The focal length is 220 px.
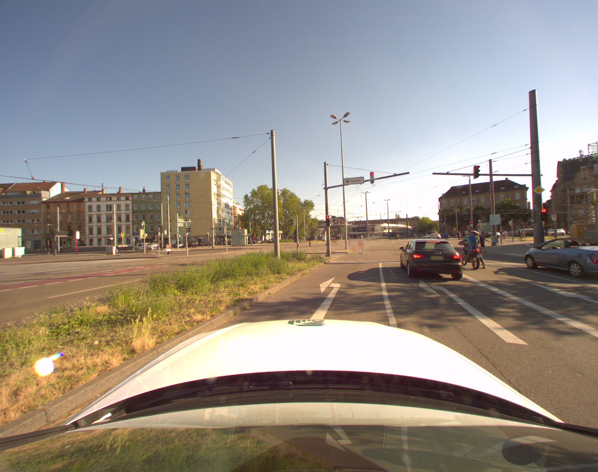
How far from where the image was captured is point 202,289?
6.34 meters

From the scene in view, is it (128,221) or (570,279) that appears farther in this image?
(128,221)

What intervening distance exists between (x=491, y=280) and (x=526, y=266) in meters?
5.47

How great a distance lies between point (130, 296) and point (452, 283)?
364 inches

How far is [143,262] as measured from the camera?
18502mm

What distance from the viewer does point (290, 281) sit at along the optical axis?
7.54 meters

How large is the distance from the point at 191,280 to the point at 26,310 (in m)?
3.65

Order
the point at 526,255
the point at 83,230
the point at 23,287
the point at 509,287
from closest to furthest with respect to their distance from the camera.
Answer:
the point at 509,287 → the point at 23,287 → the point at 526,255 → the point at 83,230

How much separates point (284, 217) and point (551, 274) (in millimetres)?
70837

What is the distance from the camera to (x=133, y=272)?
11777 mm

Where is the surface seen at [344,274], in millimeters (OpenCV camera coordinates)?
(1637, 1559, 8878)

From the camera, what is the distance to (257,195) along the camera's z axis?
74.9m

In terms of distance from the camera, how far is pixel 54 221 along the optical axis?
68.2 metres

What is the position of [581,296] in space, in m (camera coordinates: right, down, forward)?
(6.83, 1.48, 5.49)

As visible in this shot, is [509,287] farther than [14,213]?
No

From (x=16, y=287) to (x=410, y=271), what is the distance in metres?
14.7

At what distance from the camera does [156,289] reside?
6503mm

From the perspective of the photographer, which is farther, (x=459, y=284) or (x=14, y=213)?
(x=14, y=213)

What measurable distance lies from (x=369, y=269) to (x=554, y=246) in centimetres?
783

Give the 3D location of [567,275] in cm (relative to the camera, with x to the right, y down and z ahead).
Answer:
(967, 149, 819)

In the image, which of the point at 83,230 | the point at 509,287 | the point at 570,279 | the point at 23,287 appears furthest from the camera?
the point at 83,230

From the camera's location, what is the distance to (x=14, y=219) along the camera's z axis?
68.4 metres

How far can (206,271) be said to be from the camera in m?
6.93
